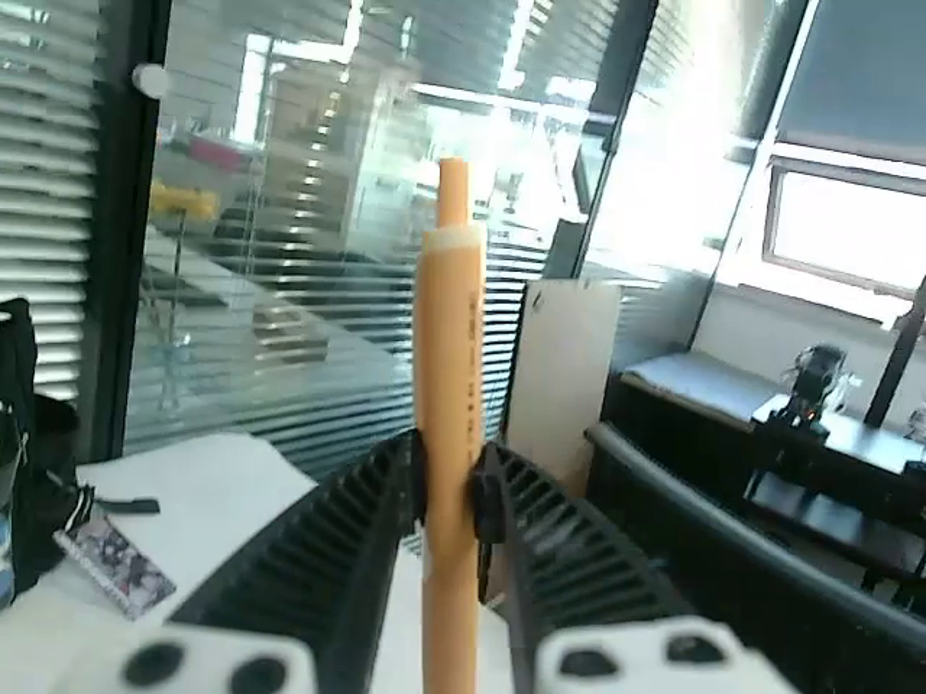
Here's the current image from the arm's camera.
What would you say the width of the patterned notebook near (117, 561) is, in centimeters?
~4.7 centimeters.
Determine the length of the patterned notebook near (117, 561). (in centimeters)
~10.2 centimeters.
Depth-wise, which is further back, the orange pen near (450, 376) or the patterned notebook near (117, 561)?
The patterned notebook.
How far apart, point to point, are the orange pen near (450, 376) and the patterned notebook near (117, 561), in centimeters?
~59.7 centimeters.
